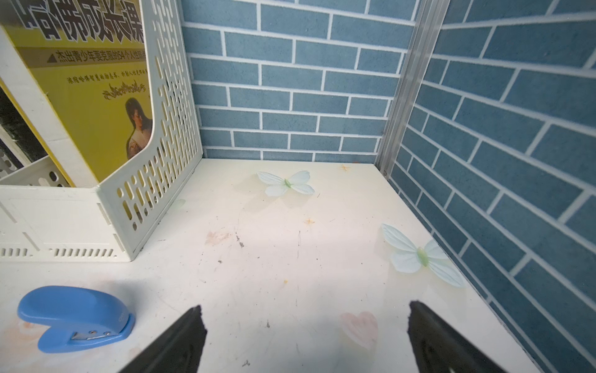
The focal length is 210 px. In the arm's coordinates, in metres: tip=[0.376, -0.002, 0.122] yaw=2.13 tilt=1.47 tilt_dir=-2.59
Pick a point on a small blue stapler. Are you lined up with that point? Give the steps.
Small blue stapler: pixel (88, 317)
Spot straight below the gripper: below the picture
Gap right in the picture ≈ -0.151 m
Gap up in the picture ≈ 0.028 m
Picture right, in the arm's axes = (cos(yaw), sin(yaw)) = (cos(2.13), sin(2.13)) = (-0.531, 0.848)
Picture up, in the arm's axes = (-sin(yaw), cos(yaw)) = (-0.848, -0.531)
Move = gap right × picture right + gap up × picture up = -0.151 × (-0.531, 0.848) + 0.028 × (-0.848, -0.531) = (0.056, -0.143) m
Goal = tip + move = (0.376, -0.002) + (0.056, -0.143) = (0.432, -0.145) m
Distance to move = √(0.056² + (-0.143)²) = 0.154 m
Lined up (within 0.02 m)? 0.154 ≥ 0.02, so no
